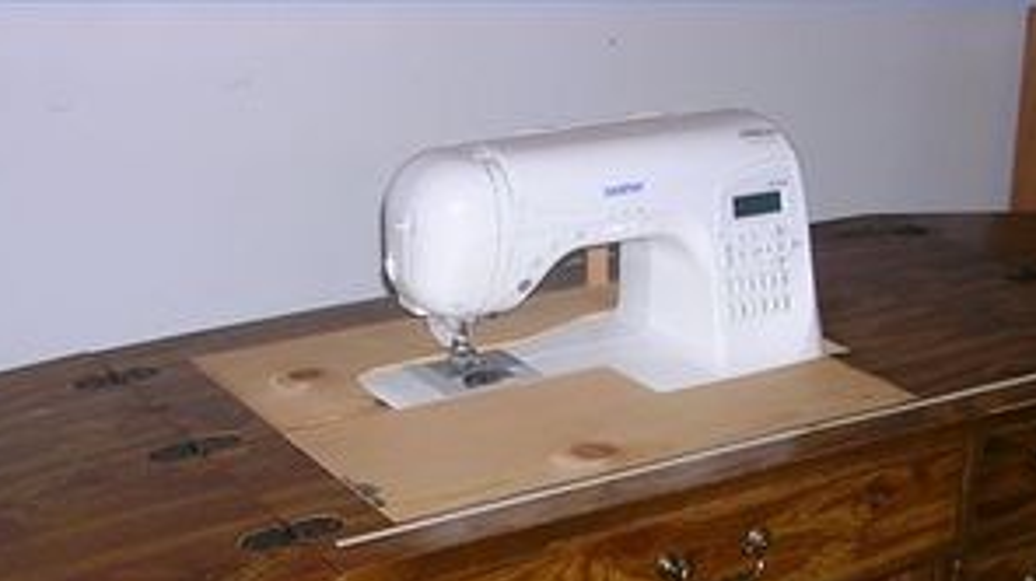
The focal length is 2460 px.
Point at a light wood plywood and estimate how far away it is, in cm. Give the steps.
Position in the image: (512, 414)
Edge pixels: (204, 372), (904, 393)
Span in the image = √((904 - 204)² + (393 - 372)²) = 700 px
True span ≈ 66.0 cm
Distance = focal length · true span / span in the image = 2460 · 66.0 / 700 = 231.9 cm
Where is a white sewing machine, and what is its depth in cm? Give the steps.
Position in the image: (603, 194)
Edge pixels: (383, 264), (806, 239)
Span in the image = √((806 - 383)² + (264 - 239)²) = 424 px
True span ≈ 40.7 cm
Distance = focal length · true span / span in the image = 2460 · 40.7 / 424 = 236.1 cm
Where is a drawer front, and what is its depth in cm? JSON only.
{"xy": [705, 561], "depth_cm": 225.7}
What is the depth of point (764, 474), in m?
2.239
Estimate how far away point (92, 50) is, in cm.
277.8
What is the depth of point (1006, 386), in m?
2.401
